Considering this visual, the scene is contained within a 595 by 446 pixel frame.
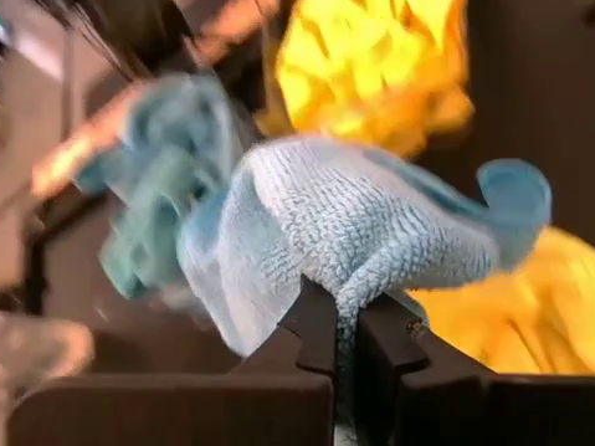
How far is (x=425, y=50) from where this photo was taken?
295 millimetres

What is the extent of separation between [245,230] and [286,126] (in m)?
0.270

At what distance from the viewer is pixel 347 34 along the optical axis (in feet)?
1.077

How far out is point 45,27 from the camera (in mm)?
3775

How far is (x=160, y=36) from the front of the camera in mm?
462

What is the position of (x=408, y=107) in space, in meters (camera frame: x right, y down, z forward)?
(0.088, -0.092, 0.319)

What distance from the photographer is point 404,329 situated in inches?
2.80

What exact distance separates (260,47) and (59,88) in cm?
316.6

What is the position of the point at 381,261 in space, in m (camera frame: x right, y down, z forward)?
(0.019, 0.008, 0.088)

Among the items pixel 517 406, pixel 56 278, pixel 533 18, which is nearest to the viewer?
pixel 517 406

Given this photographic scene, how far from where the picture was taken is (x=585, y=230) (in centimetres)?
27.4

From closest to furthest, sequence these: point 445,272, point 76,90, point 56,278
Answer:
point 445,272 < point 56,278 < point 76,90

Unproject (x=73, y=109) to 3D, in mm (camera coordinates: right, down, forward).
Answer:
(-1539, -778, 2782)

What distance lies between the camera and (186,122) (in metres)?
0.305

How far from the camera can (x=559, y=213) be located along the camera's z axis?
286mm

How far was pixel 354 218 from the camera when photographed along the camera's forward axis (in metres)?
0.096

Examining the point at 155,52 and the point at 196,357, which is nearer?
the point at 196,357

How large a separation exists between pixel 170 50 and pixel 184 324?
1.051 ft

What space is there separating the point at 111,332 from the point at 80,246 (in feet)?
0.545

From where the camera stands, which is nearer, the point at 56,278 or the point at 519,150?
the point at 519,150

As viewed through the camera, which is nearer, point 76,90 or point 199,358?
point 199,358

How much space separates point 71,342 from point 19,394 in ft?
0.377

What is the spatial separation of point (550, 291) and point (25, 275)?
2.177 feet
